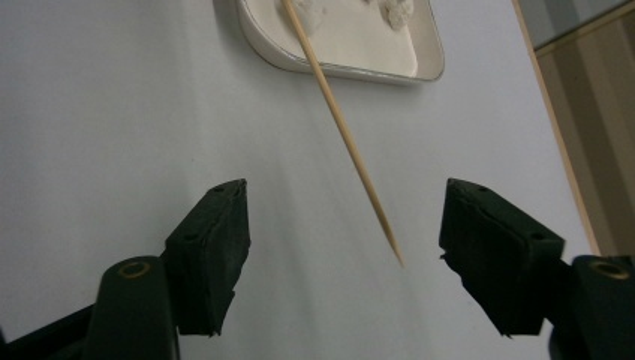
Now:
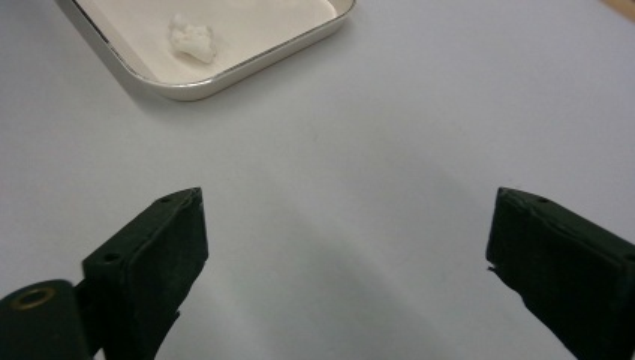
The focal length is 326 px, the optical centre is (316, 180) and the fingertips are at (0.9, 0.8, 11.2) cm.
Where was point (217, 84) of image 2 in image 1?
[299, 67]
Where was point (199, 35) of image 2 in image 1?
[315, 11]
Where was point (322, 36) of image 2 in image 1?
[398, 84]
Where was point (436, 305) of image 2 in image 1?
out of view
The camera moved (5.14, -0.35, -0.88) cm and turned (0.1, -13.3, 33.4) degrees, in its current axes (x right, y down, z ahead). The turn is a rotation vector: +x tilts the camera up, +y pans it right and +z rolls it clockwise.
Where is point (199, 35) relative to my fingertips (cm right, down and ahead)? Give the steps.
Same point in image 1: (315, 11)
Lens distortion: small
Without the rotation = (315, 11) rotated by (-0.1, 13.3, -33.4) degrees = (294, 20)
Disparity in x = 294 - 199 = 95 px
Pixels from centre = 294 - 316 = -22 px
Depth = (focal length × move right - pixels from centre × move ahead) / disparity = (326 × 5.14 - (-22) × (-0.88)) / 95 = (1675.64 - 19.36) / 95 = 1656.28 / 95 = 17.4 cm
Right of the camera = (x - centre x) × depth / focal length = (199 - 316) × 17.4 / 326 = -6.2 cm
Down from the camera = (y - centre y) × depth / focal length = (35 - 180) × 17.4 / 326 = -7.7 cm
From the fingertips = (right, down, depth) - fingertips = (-6.2, -7.7, 17.4) - (0.9, 0.8, 11.2) = (-7.1, -8.5, 6.2) cm
Would the fingertips close on that exact spot? no
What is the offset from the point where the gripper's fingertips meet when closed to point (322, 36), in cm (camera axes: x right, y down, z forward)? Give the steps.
Same point in image 1: (398, 84)
Lens distortion: small
Without the rotation = (398, 84) rotated by (-0.1, 13.3, -33.4) degrees = (407, 25)
Disparity in x = 407 - 322 = 85 px
Pixels from centre = 407 - 316 = 91 px
Depth = (focal length × move right - pixels from centre × move ahead) / disparity = (326 × 5.14 - 91 × (-0.88)) / 85 = (1675.64 - (-80.08)) / 85 = 1755.72 / 85 = 20.7 cm
Right of the camera = (x - centre x) × depth / focal length = (322 - 316) × 20.7 / 326 = 0.4 cm
Down from the camera = (y - centre y) × depth / focal length = (36 - 180) × 20.7 / 326 = -9.1 cm
From the fingertips = (right, down, depth) - fingertips = (0.4, -9.1, 20.7) - (0.9, 0.8, 11.2) = (-0.5, -9.9, 9.5) cm
Would the fingertips close on that exact spot? no
